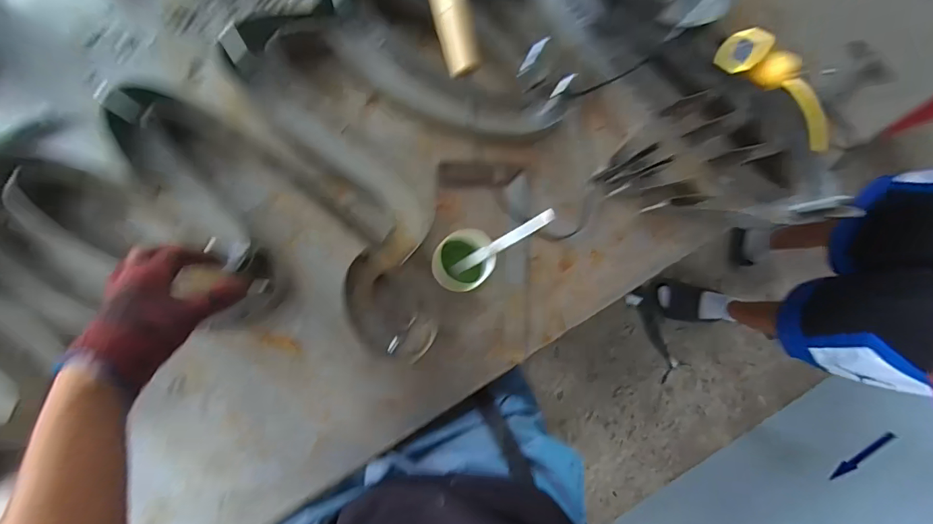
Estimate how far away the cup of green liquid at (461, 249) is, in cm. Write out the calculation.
Edges: (431, 260), (496, 260)
Real size ≈ 7.8 cm
Apparent size = 496 − 431 = 65 px
Focal length ≈ 440 px
Depth = focal length × real size ÷ apparent size = 440 × 7.8 ÷ 65 = 52.8 cm
